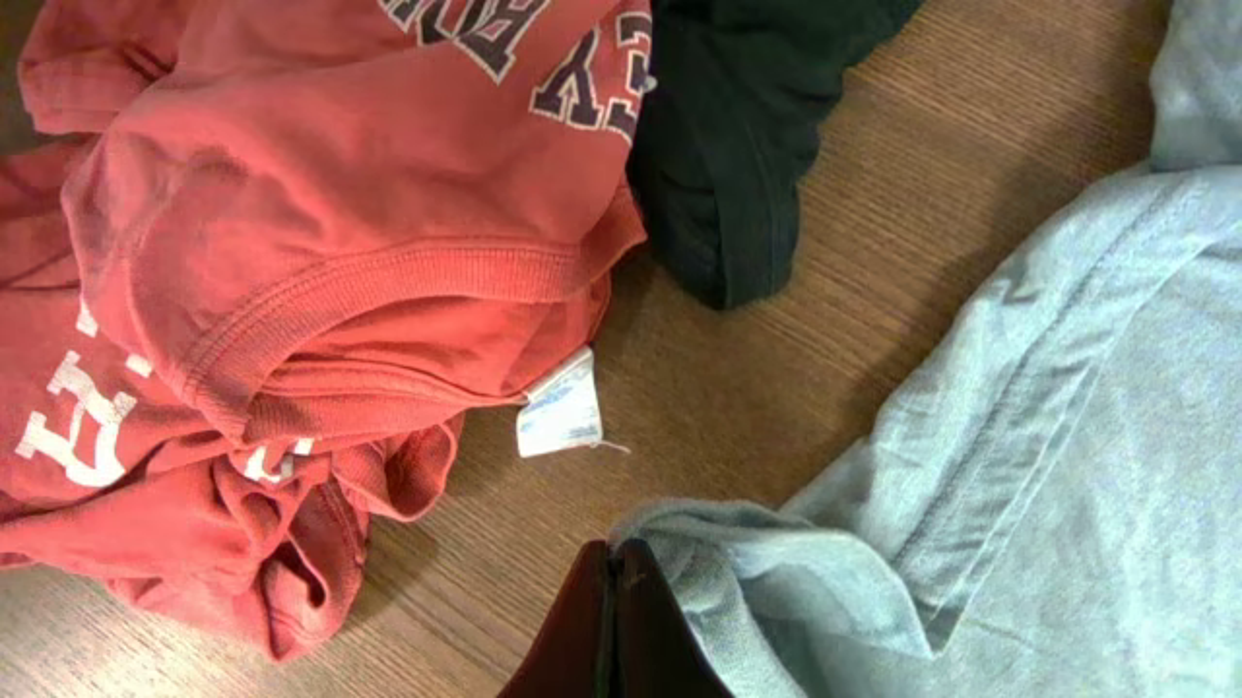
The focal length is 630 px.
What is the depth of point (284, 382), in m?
0.187
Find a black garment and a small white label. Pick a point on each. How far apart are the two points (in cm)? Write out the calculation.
Black garment: pixel (748, 134), depth ≈ 21.6 cm
Small white label: pixel (559, 406), depth ≈ 23.4 cm
Difference across the image ≈ 11.6 cm
Depth difference = 23.4 - 21.6 = 1.8 cm
Distance = sqrt(difference across the image^2 + depth difference^2) = sqrt(11.6^2 + 1.8^2) = 11.7 cm
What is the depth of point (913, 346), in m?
0.229
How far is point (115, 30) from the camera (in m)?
0.235
